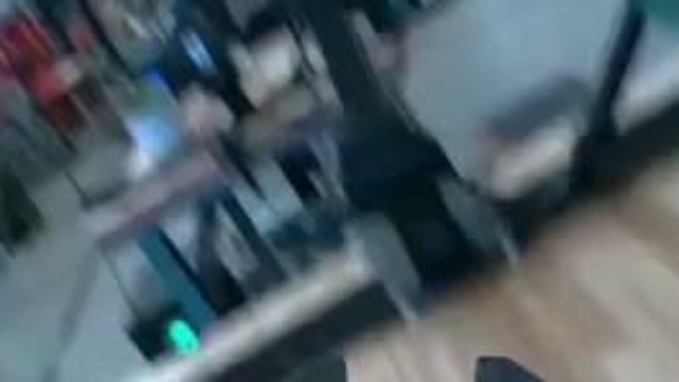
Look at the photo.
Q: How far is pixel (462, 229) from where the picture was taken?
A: 0.75 m
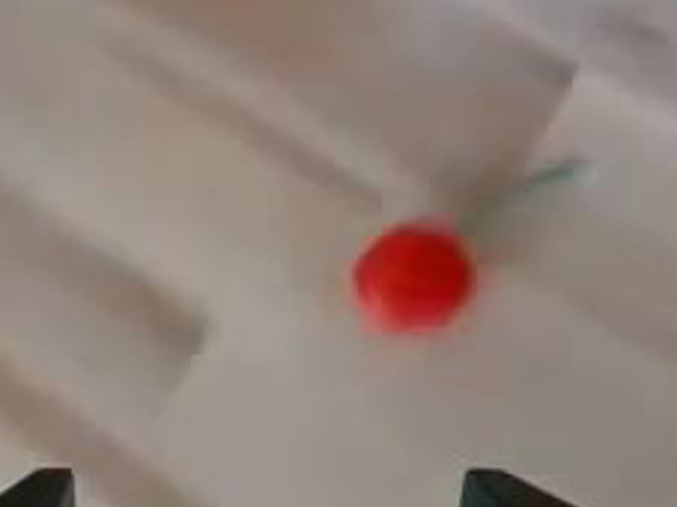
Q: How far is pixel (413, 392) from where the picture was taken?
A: 0.23 m
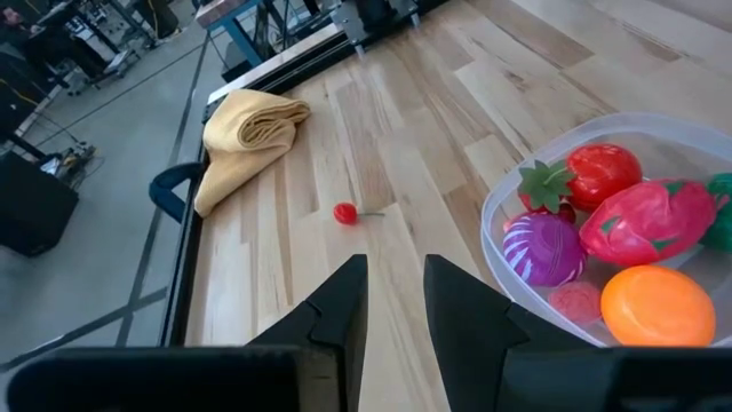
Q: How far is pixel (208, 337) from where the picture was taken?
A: 0.39 m
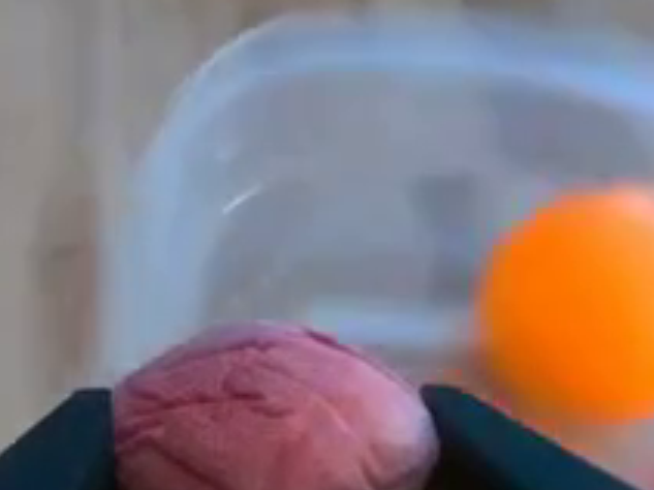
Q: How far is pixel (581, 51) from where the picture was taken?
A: 0.35 m
